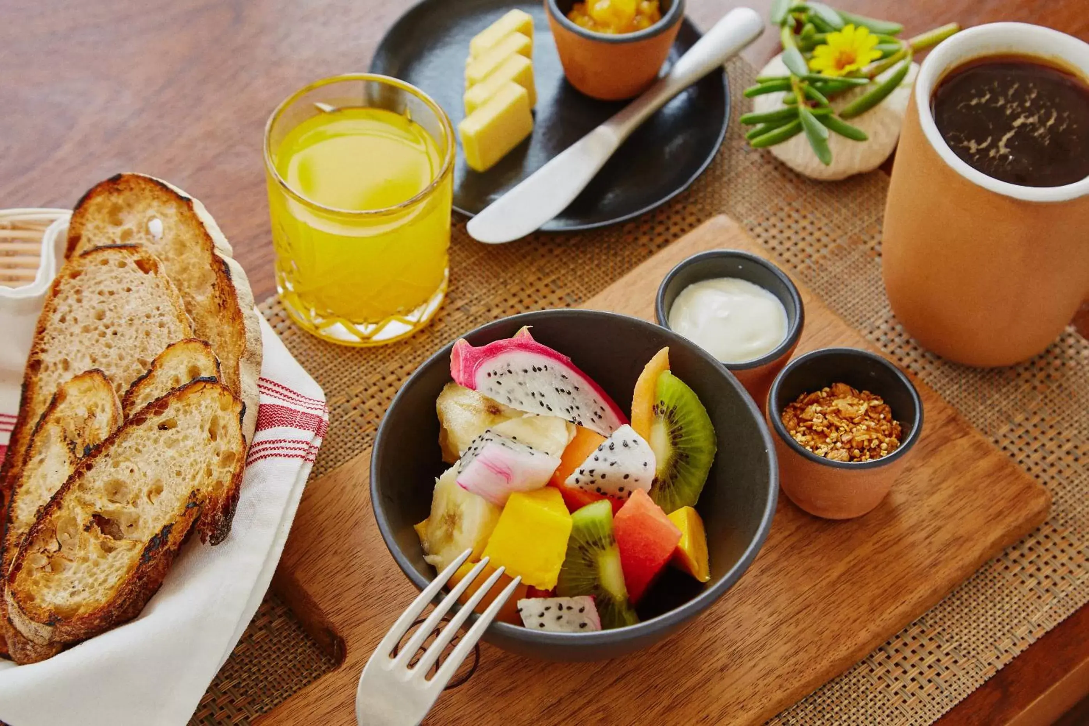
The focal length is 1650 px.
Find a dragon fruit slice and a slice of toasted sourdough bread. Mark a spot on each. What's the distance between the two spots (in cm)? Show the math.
Dragon fruit slice: at (535, 380), depth ~ 55.9 cm
Slice of toasted sourdough bread: at (183, 266), depth ~ 61.8 cm
Difference in the image plane ~ 13.9 cm
Depth difference = 61.8 - 55.9 = 5.9 cm
Distance = sqrt(difference in the image plane**2 + depth difference**2) = sqrt(13.9**2 + 5.9**2) = 15.1 cm
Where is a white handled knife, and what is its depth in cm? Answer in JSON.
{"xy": [607, 138], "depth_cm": 70.4}
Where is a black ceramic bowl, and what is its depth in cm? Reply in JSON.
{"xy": [615, 372], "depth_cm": 59.3}
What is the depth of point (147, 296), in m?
0.60
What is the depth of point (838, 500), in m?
0.59
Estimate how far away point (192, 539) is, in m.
0.56
